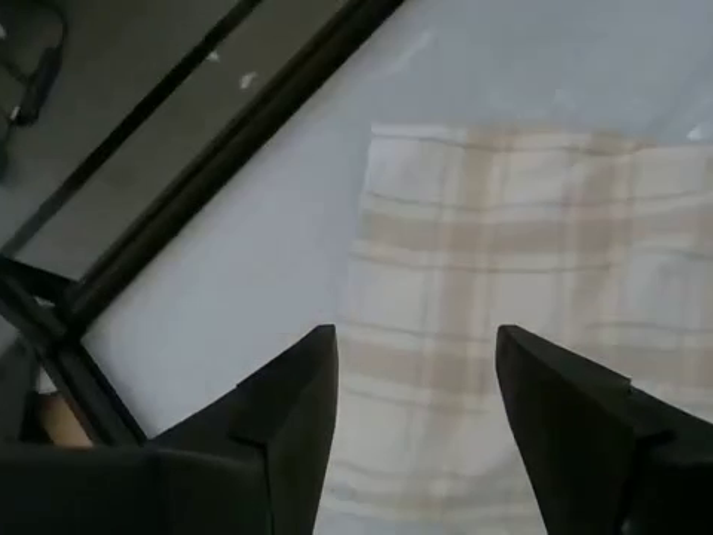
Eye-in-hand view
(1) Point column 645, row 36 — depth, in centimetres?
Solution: 29.2 centimetres
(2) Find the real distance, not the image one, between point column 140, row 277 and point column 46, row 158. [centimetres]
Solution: 138.3 centimetres
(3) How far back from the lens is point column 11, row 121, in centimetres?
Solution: 154.8 centimetres
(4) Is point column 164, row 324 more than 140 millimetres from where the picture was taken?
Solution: yes
